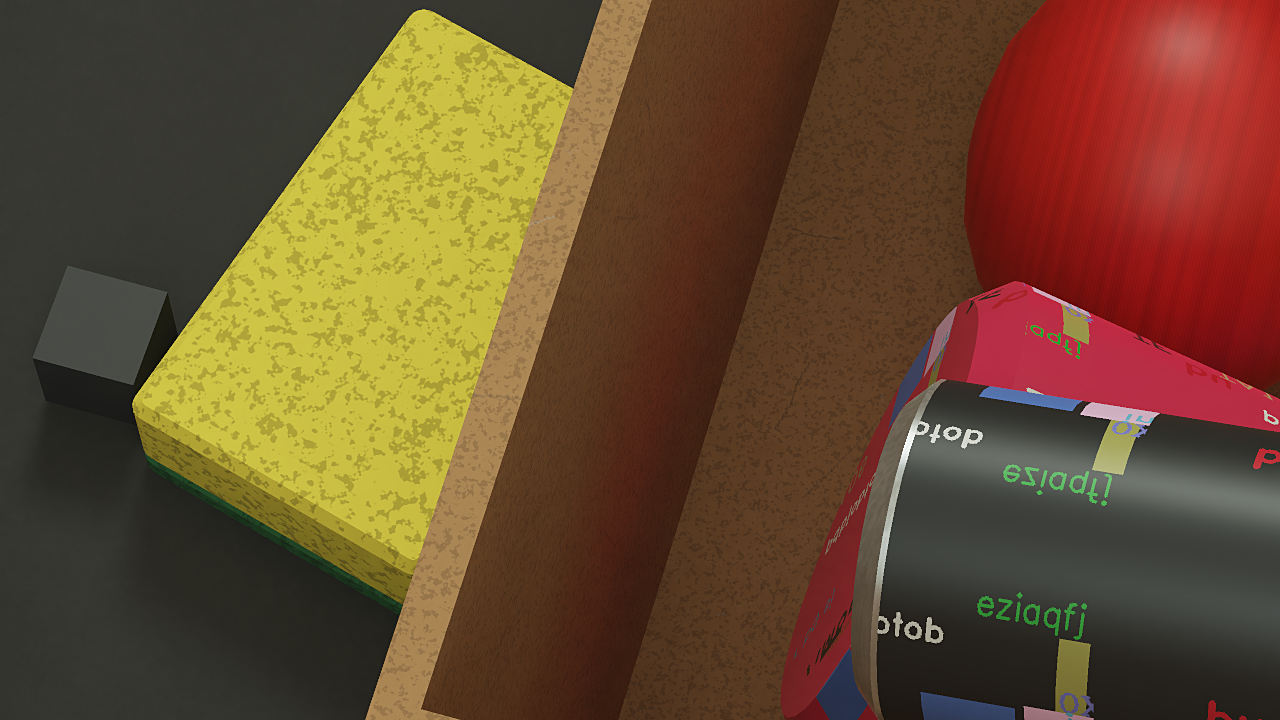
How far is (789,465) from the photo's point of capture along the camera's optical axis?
35.81 inches

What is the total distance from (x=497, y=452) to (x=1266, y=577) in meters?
0.114

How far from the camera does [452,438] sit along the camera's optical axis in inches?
34.85

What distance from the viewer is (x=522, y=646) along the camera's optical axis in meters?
0.742

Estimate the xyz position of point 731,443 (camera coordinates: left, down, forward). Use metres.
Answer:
(-0.017, 0.015, 0.911)

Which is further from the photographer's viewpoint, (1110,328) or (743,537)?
(743,537)

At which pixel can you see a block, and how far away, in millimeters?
[102, 343], 903 millimeters

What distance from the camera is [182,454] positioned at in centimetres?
89.4

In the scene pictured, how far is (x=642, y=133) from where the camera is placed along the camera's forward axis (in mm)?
729

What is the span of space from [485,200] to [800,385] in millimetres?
68

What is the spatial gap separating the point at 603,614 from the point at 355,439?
7.7 centimetres

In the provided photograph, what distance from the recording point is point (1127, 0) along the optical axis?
0.862 m

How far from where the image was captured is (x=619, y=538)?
32.46 inches

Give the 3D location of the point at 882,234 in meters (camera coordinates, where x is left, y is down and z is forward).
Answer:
(-0.046, -0.024, 0.929)

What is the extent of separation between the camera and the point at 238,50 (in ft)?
3.117

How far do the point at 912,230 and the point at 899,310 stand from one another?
0.055 ft

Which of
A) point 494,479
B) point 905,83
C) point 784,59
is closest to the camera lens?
point 494,479

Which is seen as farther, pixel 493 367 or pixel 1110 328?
pixel 1110 328
